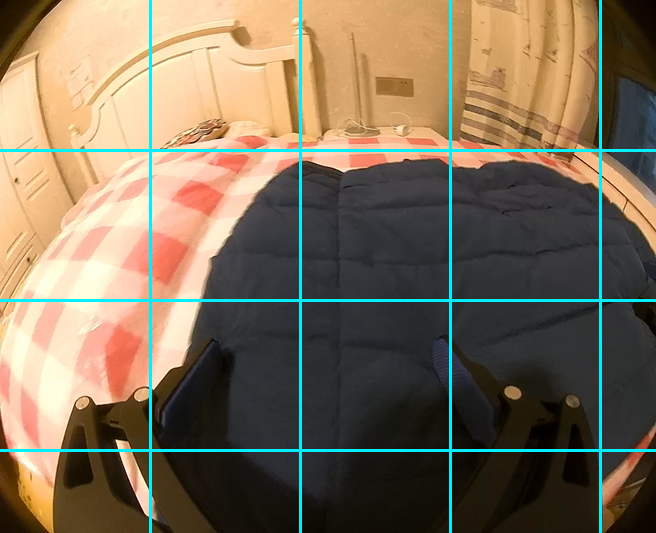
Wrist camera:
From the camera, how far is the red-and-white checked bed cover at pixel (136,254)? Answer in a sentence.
The red-and-white checked bed cover at pixel (136,254) lies at roughly 19.9 cm from the camera.
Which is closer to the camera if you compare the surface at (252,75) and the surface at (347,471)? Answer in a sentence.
The nearer to the camera, of the surface at (252,75) and the surface at (347,471), is the surface at (347,471).
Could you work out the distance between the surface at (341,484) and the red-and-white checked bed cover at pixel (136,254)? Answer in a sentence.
The straight-line distance between the surface at (341,484) and the red-and-white checked bed cover at pixel (136,254) is 25.3 cm.
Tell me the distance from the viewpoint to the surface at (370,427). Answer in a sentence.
The distance from the camera to the surface at (370,427) is 8.5 cm.
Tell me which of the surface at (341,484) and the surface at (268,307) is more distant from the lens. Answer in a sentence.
Comparing how far the surface at (341,484) and the surface at (268,307) are from the camera, the farther is the surface at (268,307).
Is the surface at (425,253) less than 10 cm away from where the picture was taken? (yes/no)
no
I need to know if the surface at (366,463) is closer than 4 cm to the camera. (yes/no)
no
